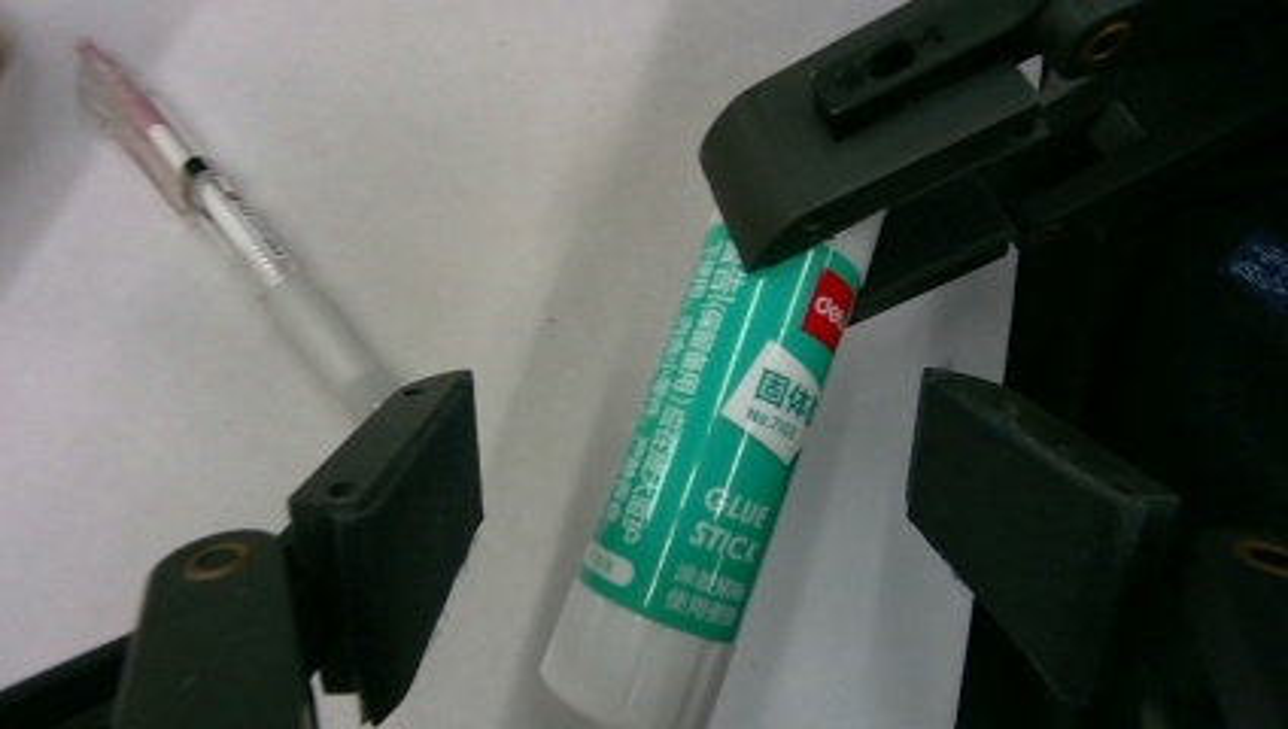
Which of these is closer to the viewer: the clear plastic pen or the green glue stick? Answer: The green glue stick
